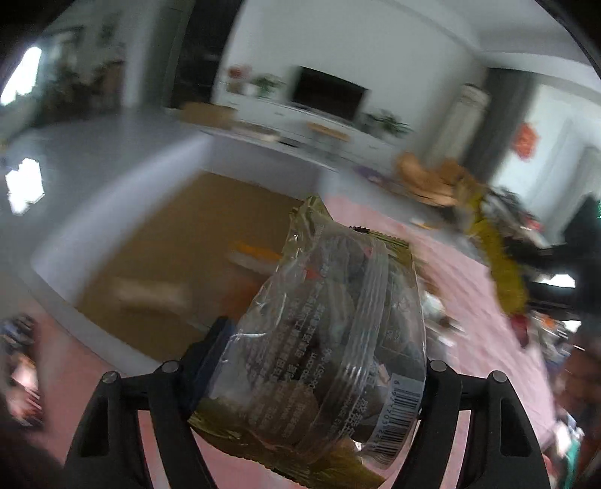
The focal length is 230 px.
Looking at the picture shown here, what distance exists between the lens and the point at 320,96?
222.3 centimetres

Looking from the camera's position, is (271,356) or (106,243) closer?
(271,356)

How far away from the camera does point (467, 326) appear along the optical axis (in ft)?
1.337

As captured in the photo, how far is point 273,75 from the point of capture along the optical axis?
2087 millimetres

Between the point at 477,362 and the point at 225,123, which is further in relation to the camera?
the point at 225,123

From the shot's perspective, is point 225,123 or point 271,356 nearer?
point 271,356

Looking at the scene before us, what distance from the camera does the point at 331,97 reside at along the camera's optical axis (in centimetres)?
222.1

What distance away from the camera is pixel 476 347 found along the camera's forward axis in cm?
37.0

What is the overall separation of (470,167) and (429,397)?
286.7 cm

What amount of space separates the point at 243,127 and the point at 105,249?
250.1 cm

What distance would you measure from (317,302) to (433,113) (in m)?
3.135

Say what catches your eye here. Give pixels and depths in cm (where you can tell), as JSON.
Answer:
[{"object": "yellow packet", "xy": [503, 271]}, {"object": "pink striped tablecloth", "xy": [473, 301], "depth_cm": 48.6}]

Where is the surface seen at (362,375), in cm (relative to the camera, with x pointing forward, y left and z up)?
(7.0, -2.0, -4.0)

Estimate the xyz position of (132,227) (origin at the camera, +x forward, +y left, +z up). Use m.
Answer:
(0.278, 0.260, 0.047)

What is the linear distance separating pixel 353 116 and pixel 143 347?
113.71 inches

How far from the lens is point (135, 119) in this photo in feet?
6.248

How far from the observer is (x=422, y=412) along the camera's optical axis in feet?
0.199

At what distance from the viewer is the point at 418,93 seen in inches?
78.40
